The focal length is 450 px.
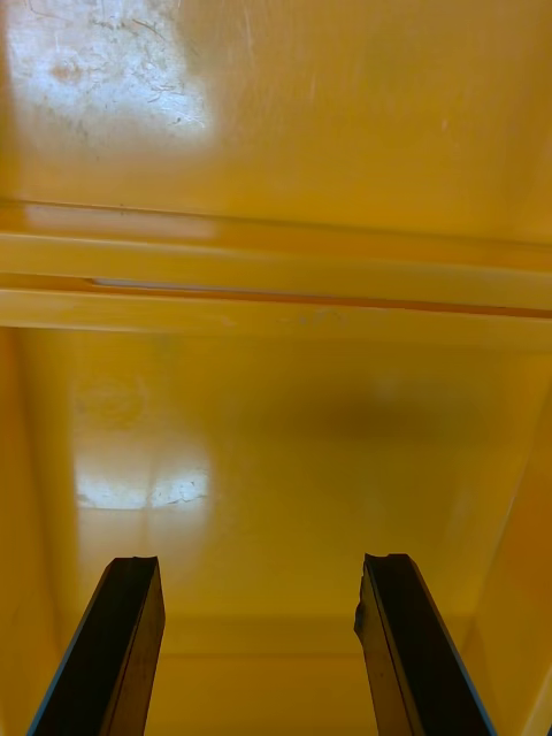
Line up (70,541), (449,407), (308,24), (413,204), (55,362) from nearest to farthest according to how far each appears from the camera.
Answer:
(308,24) → (413,204) → (55,362) → (449,407) → (70,541)

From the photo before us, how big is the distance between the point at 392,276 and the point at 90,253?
0.361 feet

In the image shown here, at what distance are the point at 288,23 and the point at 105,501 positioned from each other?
0.268 m

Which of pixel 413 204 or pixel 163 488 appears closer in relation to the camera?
pixel 413 204

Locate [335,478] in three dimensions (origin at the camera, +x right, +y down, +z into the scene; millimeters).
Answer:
(43, 75, 278)

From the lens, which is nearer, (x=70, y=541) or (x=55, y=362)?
(x=55, y=362)

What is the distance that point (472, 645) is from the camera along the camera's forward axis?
0.333 m

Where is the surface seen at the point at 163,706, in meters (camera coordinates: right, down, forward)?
(-0.068, 0.236, 0.301)

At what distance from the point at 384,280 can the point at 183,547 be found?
0.719 ft

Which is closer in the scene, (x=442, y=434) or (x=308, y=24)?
(x=308, y=24)

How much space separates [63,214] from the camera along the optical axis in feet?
0.687

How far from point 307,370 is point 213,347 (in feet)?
0.175

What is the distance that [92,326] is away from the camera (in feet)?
0.556

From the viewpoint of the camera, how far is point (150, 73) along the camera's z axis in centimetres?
19.5

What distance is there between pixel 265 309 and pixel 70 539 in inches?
8.45

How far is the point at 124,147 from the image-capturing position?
0.205m

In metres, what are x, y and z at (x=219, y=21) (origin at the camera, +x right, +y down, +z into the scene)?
(-0.019, -0.142, 0.189)

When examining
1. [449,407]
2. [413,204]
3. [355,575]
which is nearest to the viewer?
[413,204]

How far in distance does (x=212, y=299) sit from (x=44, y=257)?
61 mm

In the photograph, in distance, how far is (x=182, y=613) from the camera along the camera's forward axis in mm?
313

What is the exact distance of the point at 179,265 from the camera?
0.163 m

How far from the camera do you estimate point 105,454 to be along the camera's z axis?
0.263m

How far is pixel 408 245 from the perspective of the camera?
21.6 cm
